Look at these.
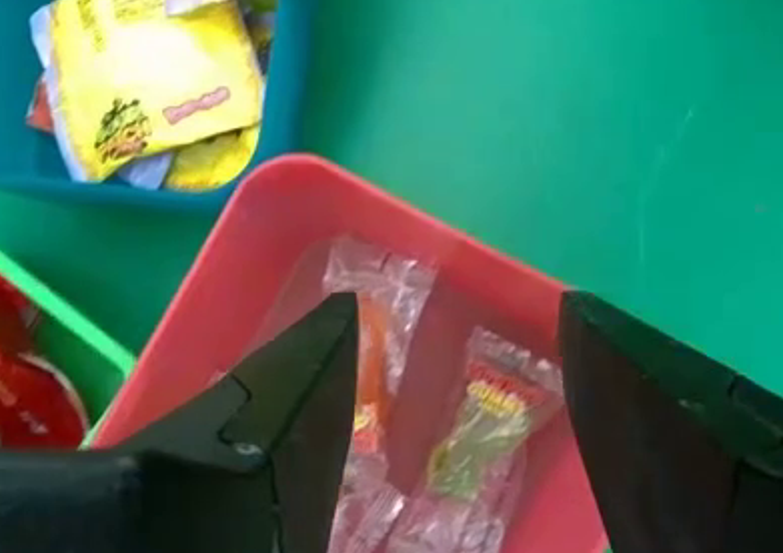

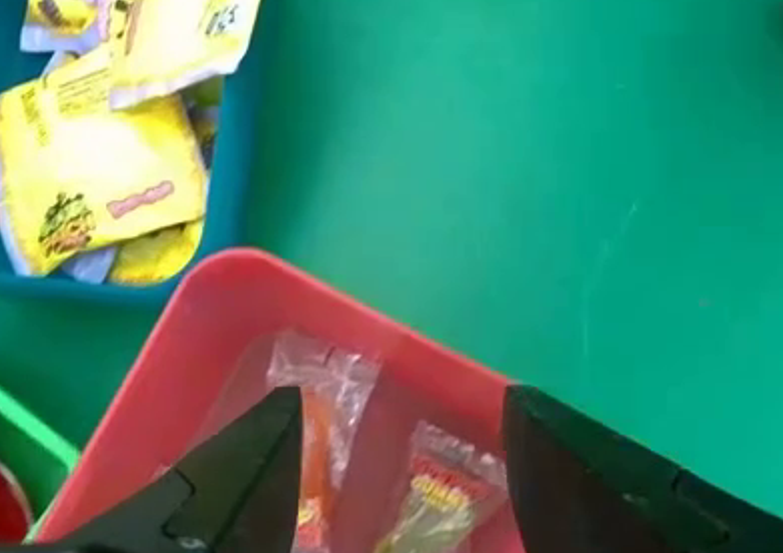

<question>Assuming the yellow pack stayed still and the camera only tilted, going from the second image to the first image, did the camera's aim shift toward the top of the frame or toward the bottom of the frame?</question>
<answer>Toward the bottom of the frame.</answer>
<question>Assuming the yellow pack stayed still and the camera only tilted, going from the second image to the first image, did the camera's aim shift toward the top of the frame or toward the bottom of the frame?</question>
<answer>Toward the bottom of the frame.</answer>
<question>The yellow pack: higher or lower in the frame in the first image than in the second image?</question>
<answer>Higher.</answer>
